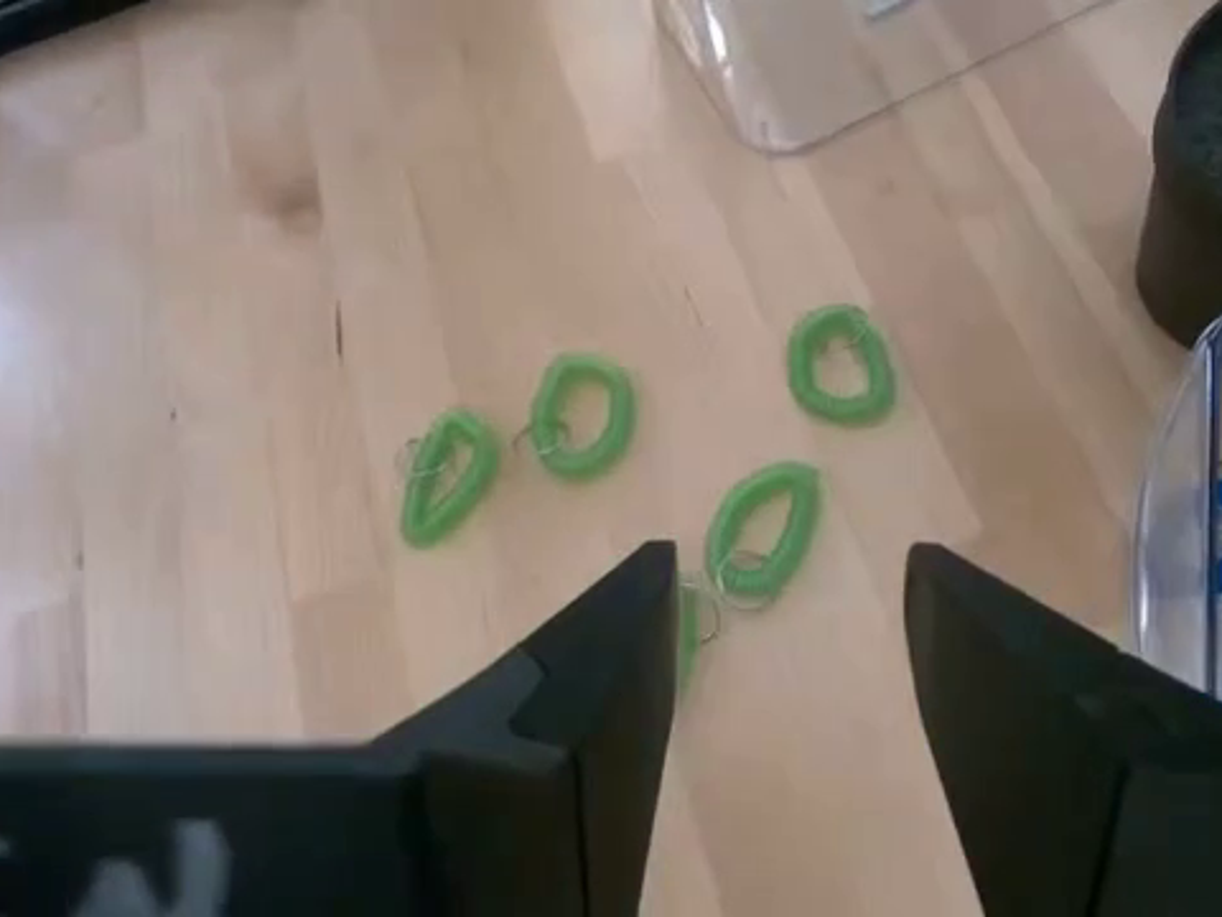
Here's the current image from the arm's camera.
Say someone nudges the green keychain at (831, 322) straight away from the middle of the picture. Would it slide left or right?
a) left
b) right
b
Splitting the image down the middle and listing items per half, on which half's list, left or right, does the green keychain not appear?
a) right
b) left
b
